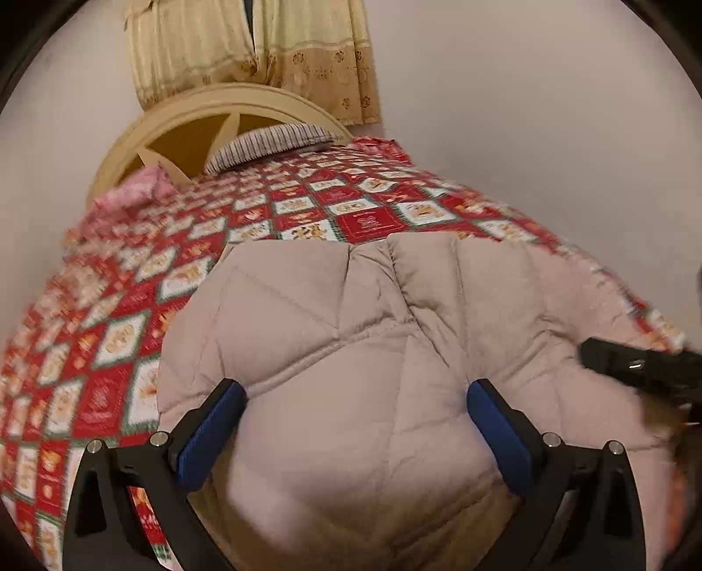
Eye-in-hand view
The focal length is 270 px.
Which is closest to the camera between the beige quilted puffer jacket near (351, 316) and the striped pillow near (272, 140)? the beige quilted puffer jacket
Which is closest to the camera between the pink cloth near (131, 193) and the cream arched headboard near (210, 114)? the pink cloth
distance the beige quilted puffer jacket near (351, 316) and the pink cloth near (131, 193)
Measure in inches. 52.8 in
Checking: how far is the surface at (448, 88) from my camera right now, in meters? 1.176 m
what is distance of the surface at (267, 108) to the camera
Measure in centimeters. 118.9 cm
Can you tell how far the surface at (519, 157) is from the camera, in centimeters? 100.8 cm
